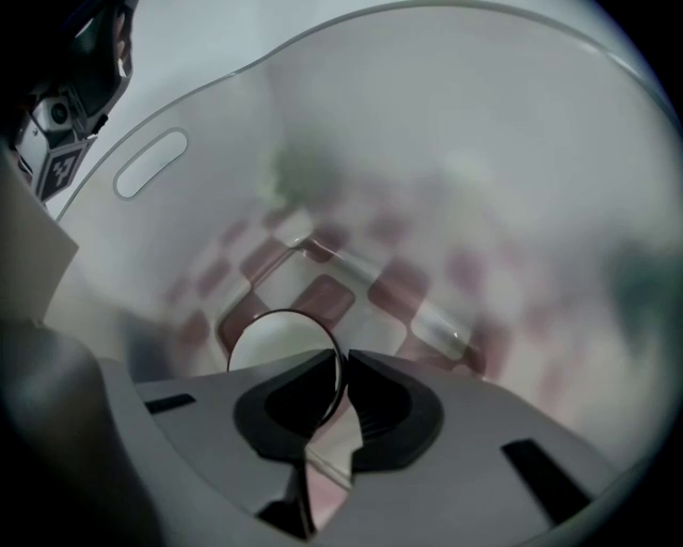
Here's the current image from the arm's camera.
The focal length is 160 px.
Depth to pixel [424, 330], please. A rough figure will do. Spell it out.

seven inches

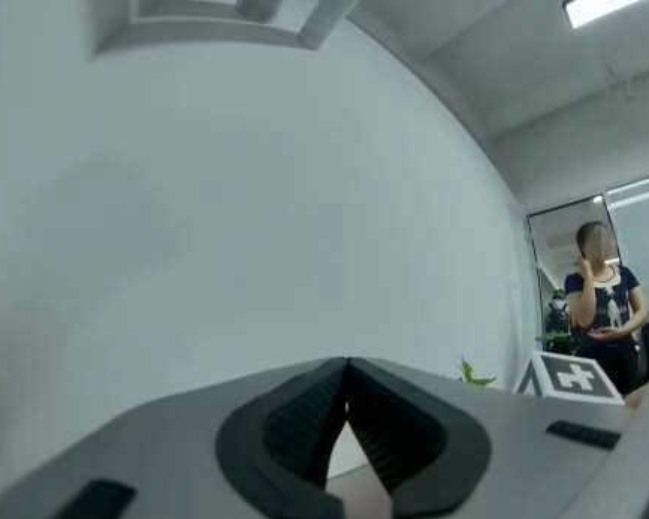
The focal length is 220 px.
Depth to pixel [506, 66], please. A rough figure will do. Spell it out.

fifty-one inches

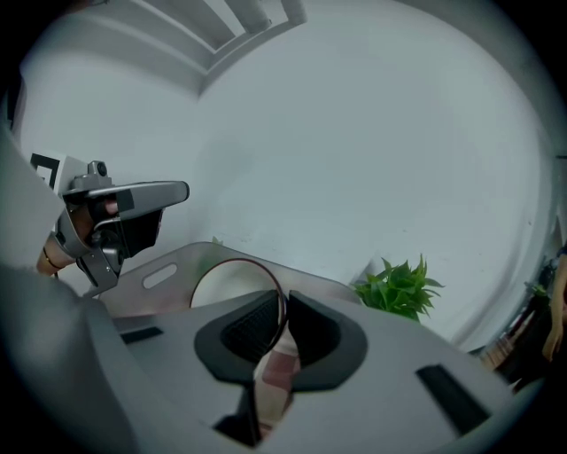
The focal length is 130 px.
Depth to pixel [273, 137], please. A rough figure will do. Spell it out.

seventeen inches

